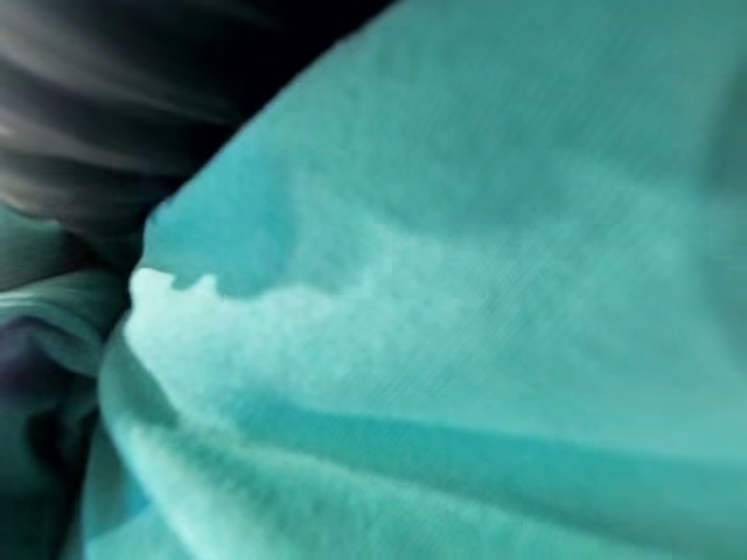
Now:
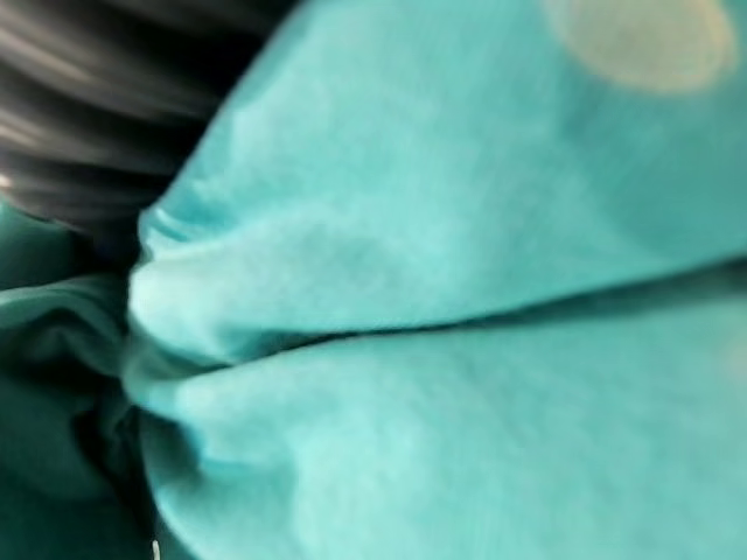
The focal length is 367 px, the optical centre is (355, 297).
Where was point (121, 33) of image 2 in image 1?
moved
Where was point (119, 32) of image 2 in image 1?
moved
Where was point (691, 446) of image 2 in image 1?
out of view
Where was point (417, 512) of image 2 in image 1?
out of view
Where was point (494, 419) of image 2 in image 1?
out of view
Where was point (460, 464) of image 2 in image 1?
out of view
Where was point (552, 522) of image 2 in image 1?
out of view
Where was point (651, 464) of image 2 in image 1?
out of view
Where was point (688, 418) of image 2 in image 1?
out of view
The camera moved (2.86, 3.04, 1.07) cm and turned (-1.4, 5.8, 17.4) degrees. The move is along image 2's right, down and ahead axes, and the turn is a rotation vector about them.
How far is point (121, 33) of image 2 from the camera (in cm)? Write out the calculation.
Match in image 1: it moved, so can't triangulate
Depth ≈ 9.1 cm
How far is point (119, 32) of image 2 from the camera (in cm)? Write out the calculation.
Match in image 1: it moved, so can't triangulate
Depth ≈ 9.0 cm
